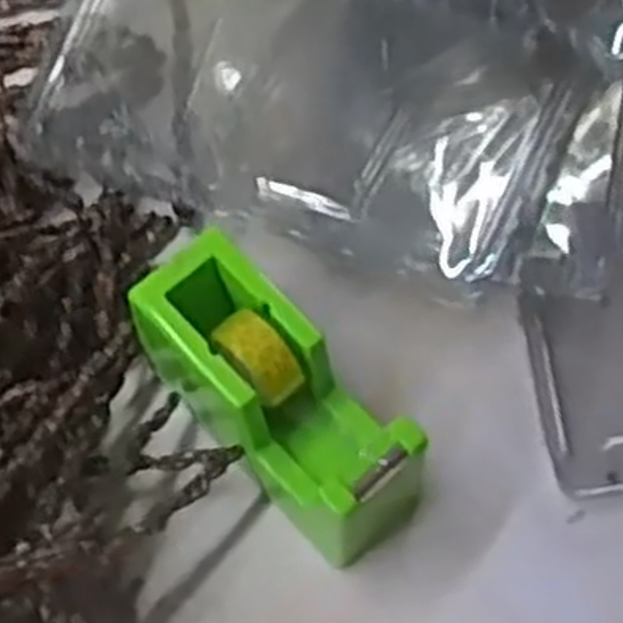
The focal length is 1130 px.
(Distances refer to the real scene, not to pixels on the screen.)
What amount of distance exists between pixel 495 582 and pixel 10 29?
1.209ft

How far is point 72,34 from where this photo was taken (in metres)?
0.573

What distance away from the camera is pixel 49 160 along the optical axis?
0.543 m

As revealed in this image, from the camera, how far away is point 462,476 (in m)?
0.501

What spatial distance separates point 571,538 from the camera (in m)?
0.486

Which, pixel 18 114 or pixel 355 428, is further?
pixel 18 114

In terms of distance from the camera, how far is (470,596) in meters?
0.485

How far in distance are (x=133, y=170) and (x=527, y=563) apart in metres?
0.260

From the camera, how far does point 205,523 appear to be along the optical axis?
1.615ft

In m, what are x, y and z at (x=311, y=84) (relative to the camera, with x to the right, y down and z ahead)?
(0.000, -0.120, 0.597)

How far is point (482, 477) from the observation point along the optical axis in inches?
19.62

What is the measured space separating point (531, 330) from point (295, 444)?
0.399 ft

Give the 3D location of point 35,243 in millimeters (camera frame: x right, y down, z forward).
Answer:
(-125, -31, 517)

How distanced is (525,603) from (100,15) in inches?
14.03

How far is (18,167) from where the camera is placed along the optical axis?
535mm

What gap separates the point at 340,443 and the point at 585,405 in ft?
0.374

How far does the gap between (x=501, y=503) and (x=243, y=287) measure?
0.490ft

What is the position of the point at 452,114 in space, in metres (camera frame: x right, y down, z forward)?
(0.072, -0.100, 0.572)

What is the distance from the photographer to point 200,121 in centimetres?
56.1

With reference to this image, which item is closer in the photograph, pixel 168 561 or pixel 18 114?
pixel 168 561
